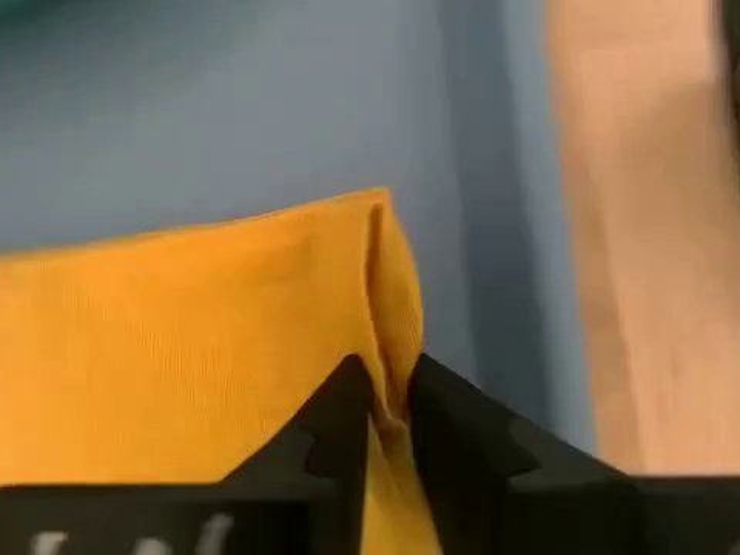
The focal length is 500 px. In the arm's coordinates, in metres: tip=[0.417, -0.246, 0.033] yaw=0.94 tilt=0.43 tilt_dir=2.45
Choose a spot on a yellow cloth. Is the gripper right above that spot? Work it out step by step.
Yellow cloth: at (383, 293)
Going straight down, the gripper lands at: (383, 369)
Error right in the picture ≈ 0.000 m
Error up in the picture ≈ 0.017 m
Picture right, in the arm's axes = (cos(yaw), sin(yaw)) = (cos(0.94), sin(0.94)) = (0.590, 0.808)
Picture up, in the arm's axes = (-sin(yaw), cos(yaw)) = (-0.808, 0.590)
Move = error right × picture right + error up × picture up = 0.000 × (0.590, 0.808) + 0.017 × (-0.808, 0.590) = (-0.014, 0.010) m
Goal = tip + move = (0.417, -0.246) + (-0.014, 0.010) = (0.403, -0.236) m
Distance to move = √((-0.014)² + 0.010²) = 0.017 m
Lined up (within 0.02 m)? 0.017 < 0.02, so yes
